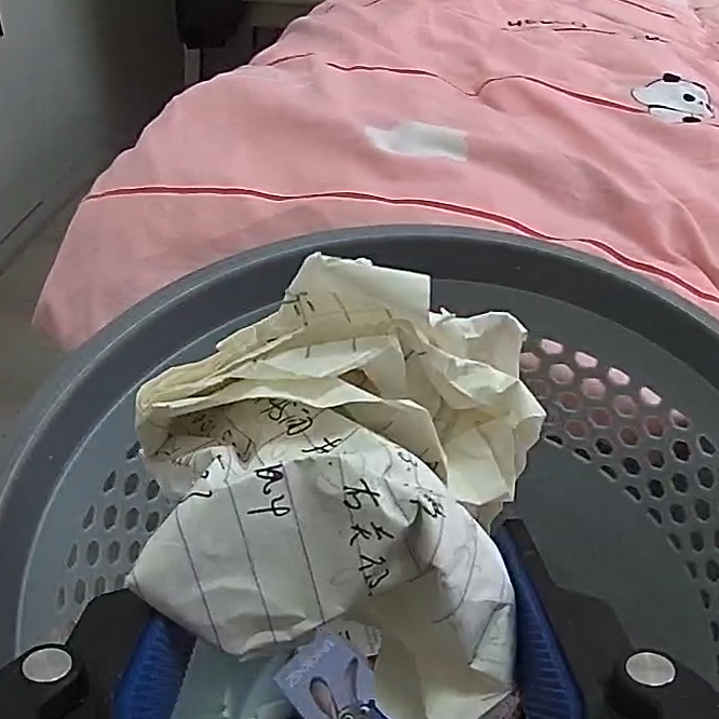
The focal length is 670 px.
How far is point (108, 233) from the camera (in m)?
0.498
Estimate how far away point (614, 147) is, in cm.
47.1
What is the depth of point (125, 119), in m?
1.512
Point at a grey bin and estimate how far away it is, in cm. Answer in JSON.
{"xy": [674, 490], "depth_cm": 23.8}
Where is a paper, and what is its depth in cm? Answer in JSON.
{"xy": [326, 457], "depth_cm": 9.1}
